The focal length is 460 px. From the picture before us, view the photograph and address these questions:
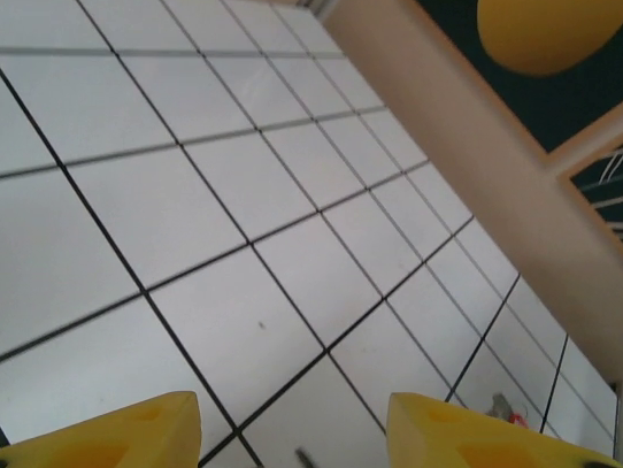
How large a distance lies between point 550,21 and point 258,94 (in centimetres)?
39.6

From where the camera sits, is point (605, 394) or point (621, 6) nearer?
point (621, 6)

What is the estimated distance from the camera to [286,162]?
44.2cm

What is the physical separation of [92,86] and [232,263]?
0.568ft

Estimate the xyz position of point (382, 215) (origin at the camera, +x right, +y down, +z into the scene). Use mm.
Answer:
(76, -20, 496)

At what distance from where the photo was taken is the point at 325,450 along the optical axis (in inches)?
11.43

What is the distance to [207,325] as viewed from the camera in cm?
28.8

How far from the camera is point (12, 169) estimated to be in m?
0.262

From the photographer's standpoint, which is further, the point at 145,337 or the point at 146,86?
the point at 146,86

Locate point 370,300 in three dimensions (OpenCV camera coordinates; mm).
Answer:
(52, 59, 405)

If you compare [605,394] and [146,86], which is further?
[605,394]

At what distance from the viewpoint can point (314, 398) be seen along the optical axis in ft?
1.010

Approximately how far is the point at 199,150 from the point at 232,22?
0.236 metres

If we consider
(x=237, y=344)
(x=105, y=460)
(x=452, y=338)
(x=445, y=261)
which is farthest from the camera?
(x=445, y=261)

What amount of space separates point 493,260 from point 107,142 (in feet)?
1.622

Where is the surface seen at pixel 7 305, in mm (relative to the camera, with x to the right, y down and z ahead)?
(-155, 36, 221)

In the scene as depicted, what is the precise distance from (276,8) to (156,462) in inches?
26.04

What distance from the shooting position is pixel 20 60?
0.311 m

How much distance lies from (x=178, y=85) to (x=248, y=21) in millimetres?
203

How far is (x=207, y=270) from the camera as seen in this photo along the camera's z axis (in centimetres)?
31.2

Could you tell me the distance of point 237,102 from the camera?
44.8cm

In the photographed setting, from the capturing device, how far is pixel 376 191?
0.518 metres

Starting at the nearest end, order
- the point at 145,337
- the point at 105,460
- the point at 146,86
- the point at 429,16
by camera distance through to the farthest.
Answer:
the point at 105,460 → the point at 145,337 → the point at 146,86 → the point at 429,16
